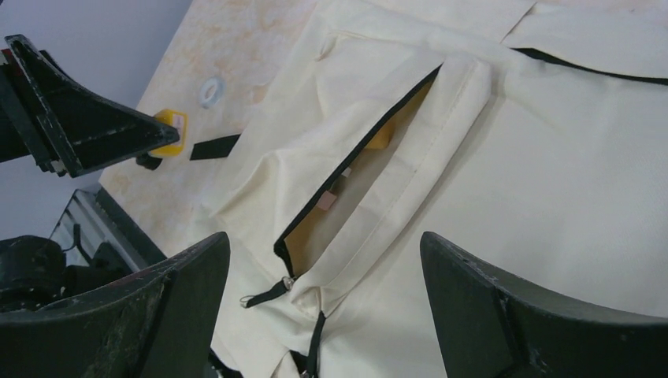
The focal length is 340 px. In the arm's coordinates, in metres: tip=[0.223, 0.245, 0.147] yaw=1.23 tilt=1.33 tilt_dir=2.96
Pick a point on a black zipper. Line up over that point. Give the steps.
Black zipper: pixel (281, 252)
Spot straight below the gripper: (418, 278)
Gap right in the image: about -0.086 m
Gap up in the image: about 0.019 m
Image right, in the arm's axes = (cos(yaw), sin(yaw)) = (cos(1.23), sin(1.23)) = (0.334, 0.942)
Image up, in the arm's axes = (-sin(yaw), cos(yaw)) = (-0.942, 0.334)
Move = gap right * image right + gap up * image up = -0.086 * (0.334, 0.942) + 0.019 * (-0.942, 0.334) = (-0.047, -0.075) m
New position = tip + move = (0.223, 0.245) + (-0.047, -0.075) = (0.176, 0.170) m
Length of the move = sqrt((-0.047)^2 + (-0.075)^2) = 0.089 m
Lined up already (within 0.02 m)? 0.089 >= 0.02, so no
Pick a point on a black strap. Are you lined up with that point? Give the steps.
Black strap: pixel (214, 149)
Spot straight below the gripper: (418, 278)
Gap right in the image: about -0.259 m
Gap up in the image: about 0.189 m
Image right, in the arm's axes = (cos(yaw), sin(yaw)) = (cos(1.23), sin(1.23)) = (0.334, 0.942)
Image up, in the arm's axes = (-sin(yaw), cos(yaw)) = (-0.942, 0.334)
Move = gap right * image right + gap up * image up = -0.259 * (0.334, 0.942) + 0.189 * (-0.942, 0.334) = (-0.265, -0.181) m
New position = tip + move = (0.223, 0.245) + (-0.265, -0.181) = (-0.042, 0.064) m
Length of the move = sqrt((-0.265)^2 + (-0.181)^2) = 0.321 m
Lined up (within 0.02 m)? 0.321 >= 0.02, so no
